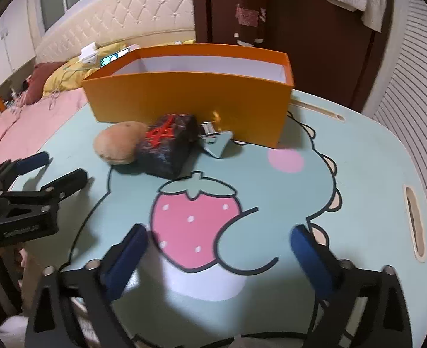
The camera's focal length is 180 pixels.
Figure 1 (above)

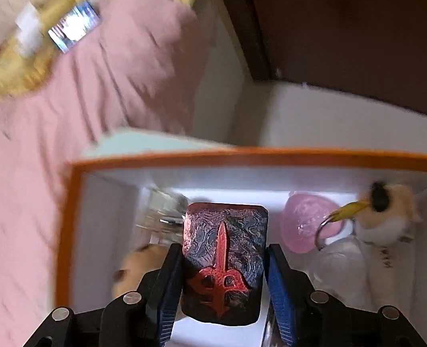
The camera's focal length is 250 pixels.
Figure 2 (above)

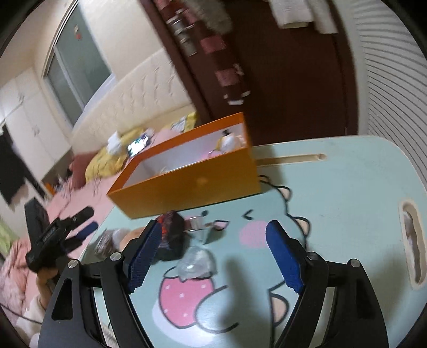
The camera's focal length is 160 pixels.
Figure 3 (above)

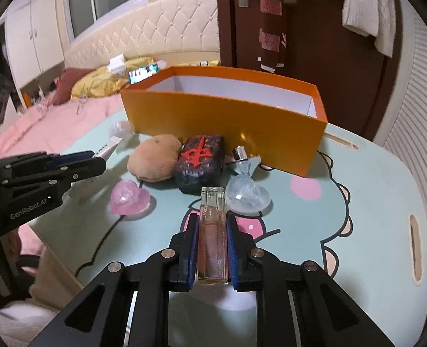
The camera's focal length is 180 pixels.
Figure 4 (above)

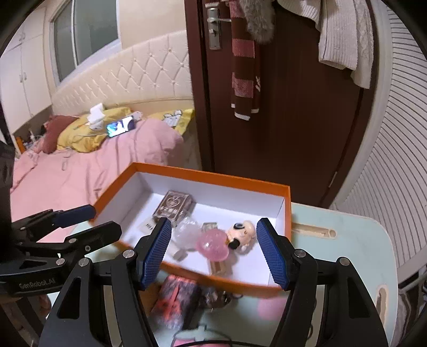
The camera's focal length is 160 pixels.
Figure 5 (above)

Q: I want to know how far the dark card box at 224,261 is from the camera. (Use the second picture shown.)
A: The camera is 3.8 in from the dark card box at 224,261.
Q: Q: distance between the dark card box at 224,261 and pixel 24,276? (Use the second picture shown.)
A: Around 19.8 in, point to point.
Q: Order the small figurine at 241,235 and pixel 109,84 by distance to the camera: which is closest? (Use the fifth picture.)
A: Closer: the small figurine at 241,235
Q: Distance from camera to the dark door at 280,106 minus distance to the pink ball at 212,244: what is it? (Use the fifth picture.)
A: Roughly 16.0 in.
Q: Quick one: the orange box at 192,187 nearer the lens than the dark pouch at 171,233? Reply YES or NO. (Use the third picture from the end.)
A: NO.
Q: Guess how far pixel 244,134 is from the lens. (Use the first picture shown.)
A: 6.4 in, roughly.
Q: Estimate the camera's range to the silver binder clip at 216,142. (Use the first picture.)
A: Roughly 5.8 in from the viewpoint.
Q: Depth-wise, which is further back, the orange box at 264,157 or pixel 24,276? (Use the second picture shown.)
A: Pixel 24,276 is the more distant one.
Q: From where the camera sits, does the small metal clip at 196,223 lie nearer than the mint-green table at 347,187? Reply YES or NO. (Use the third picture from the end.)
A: NO.
